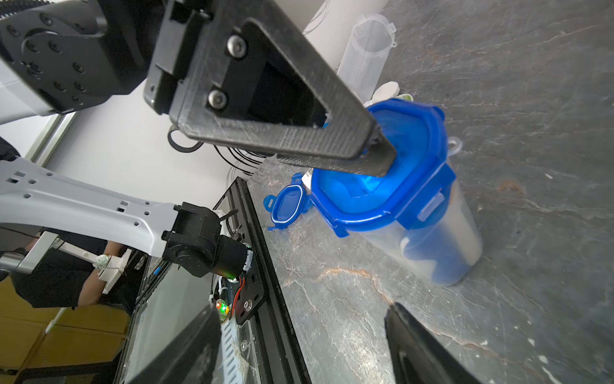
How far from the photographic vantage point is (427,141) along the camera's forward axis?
10.9 cm

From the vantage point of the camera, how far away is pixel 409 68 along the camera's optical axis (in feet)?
1.238

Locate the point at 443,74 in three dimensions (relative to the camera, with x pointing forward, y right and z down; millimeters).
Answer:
(320, 196, -158)

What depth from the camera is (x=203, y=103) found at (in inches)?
3.65

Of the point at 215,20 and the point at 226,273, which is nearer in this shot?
the point at 215,20

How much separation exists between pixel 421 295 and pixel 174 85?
9.62 inches

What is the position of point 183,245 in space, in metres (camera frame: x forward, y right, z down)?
(0.319, -0.181, 0.072)

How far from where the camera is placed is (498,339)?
0.545 feet

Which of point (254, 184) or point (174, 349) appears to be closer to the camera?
point (174, 349)

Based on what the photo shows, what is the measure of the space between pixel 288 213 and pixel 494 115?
313 millimetres

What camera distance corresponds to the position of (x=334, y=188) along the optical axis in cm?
13.6

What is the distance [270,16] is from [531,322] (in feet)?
0.785

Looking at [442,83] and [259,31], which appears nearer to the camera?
[259,31]

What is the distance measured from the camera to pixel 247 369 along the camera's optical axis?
0.302m

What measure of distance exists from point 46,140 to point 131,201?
1.171 ft

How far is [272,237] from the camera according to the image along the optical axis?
414 millimetres

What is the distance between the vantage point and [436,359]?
65mm

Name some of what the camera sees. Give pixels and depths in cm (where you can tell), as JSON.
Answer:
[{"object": "toiletry kit", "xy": [437, 262], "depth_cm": 16.3}, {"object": "container", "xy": [470, 229]}]
